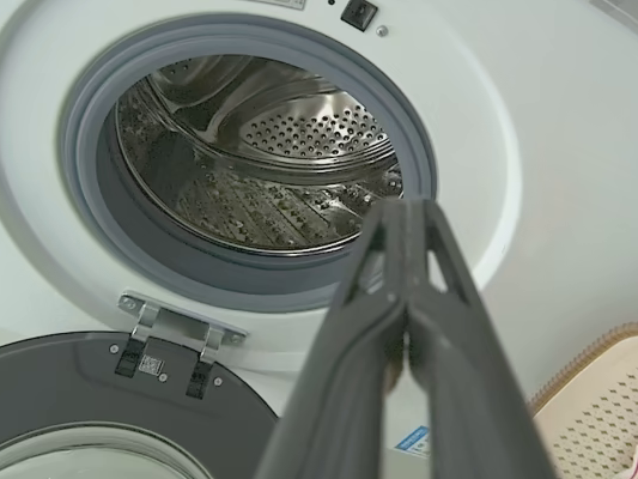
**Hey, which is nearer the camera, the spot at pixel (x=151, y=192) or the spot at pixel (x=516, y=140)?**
spot at pixel (x=516, y=140)

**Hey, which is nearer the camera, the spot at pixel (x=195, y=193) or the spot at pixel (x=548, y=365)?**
spot at pixel (x=548, y=365)

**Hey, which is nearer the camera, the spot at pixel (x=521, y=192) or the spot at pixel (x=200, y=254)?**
spot at pixel (x=521, y=192)

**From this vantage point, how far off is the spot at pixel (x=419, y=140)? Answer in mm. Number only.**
510

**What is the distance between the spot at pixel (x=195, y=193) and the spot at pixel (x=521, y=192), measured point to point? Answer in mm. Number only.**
490

